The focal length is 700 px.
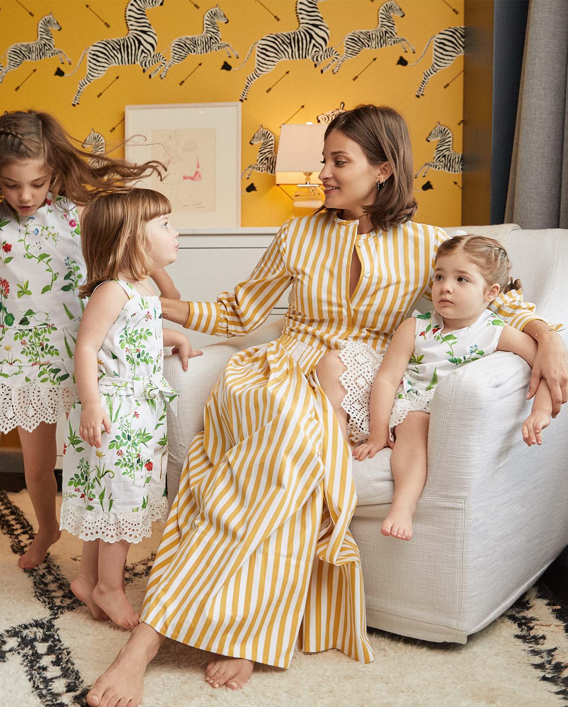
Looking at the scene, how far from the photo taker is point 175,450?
1.48 m

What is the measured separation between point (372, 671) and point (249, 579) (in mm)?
273

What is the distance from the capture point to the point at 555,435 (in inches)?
56.6

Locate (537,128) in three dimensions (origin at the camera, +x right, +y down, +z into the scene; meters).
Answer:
(0.73, -0.65, 2.01)

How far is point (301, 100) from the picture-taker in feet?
9.98

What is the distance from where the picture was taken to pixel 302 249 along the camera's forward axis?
1.63 m

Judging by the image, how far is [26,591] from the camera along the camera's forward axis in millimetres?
1519

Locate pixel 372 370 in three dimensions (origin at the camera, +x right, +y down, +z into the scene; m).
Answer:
(0.19, 0.04, 1.46)

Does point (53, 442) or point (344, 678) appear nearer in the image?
point (344, 678)

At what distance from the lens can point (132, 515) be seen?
4.39ft

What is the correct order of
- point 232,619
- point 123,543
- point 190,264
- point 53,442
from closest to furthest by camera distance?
1. point 232,619
2. point 123,543
3. point 53,442
4. point 190,264

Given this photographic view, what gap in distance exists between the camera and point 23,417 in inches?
60.9

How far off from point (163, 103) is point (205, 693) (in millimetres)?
2635

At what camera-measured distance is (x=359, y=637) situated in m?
1.23

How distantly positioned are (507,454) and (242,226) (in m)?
2.10

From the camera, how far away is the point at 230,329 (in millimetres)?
1704

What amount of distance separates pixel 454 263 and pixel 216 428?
23.1 inches

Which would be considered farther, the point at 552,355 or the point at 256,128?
the point at 256,128

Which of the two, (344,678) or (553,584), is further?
(553,584)

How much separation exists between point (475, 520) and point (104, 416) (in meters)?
0.70

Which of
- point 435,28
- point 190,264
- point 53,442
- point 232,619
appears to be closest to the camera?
point 232,619

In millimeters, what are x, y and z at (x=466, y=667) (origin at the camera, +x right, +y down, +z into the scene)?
(316, 546, 1206)

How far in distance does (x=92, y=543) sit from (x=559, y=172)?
5.28 ft
